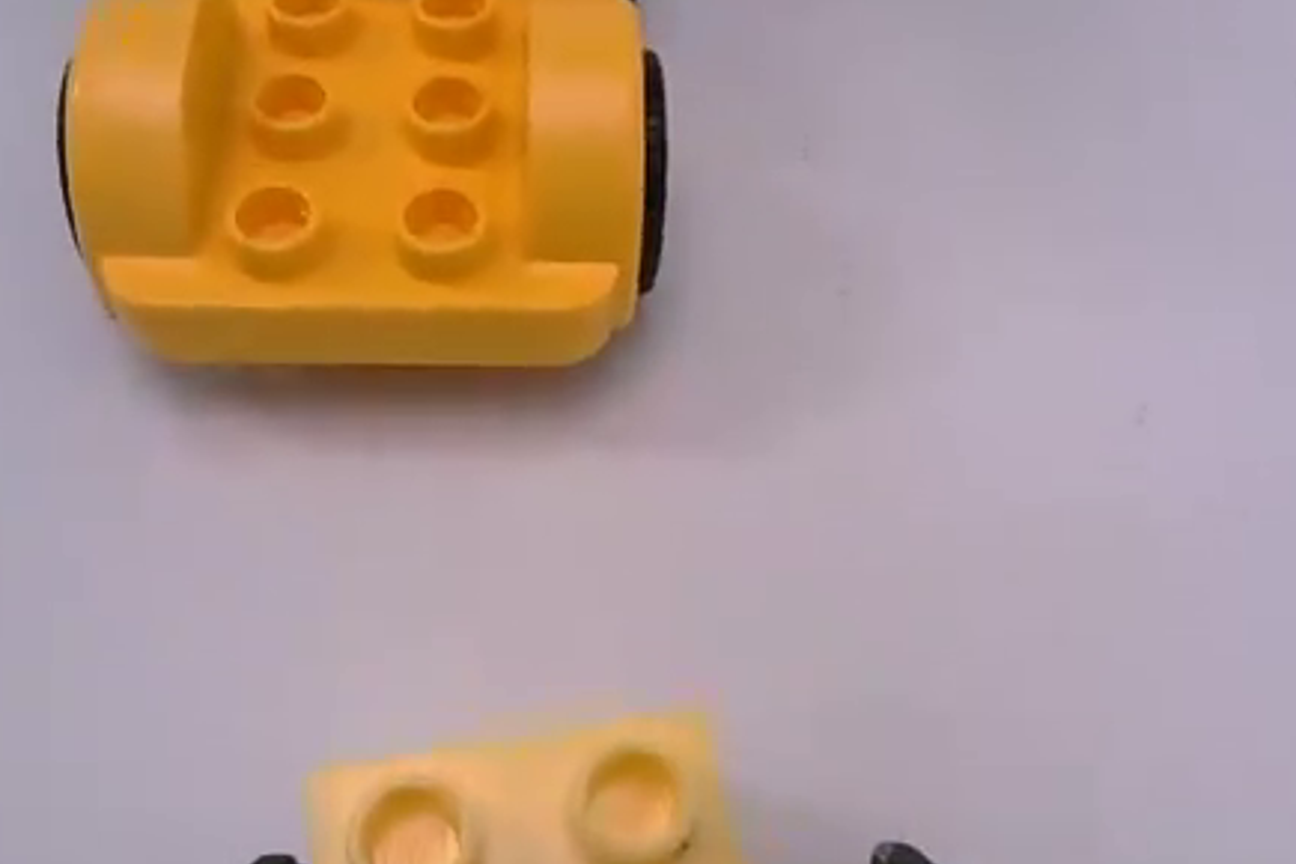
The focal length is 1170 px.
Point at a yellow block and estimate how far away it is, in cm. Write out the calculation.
Position in the image: (326, 174)
Opposite edges: (69, 156), (644, 162)
Span in pixels = √((644 − 69)² + (162 − 156)²) = 575 px
True span ≈ 5.6 cm
Distance = focal length × true span ÷ span in pixels = 1170 × 5.6 ÷ 575 = 11.4 cm
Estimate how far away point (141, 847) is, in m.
0.107
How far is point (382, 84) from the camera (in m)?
0.128
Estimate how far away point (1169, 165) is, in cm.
15.7
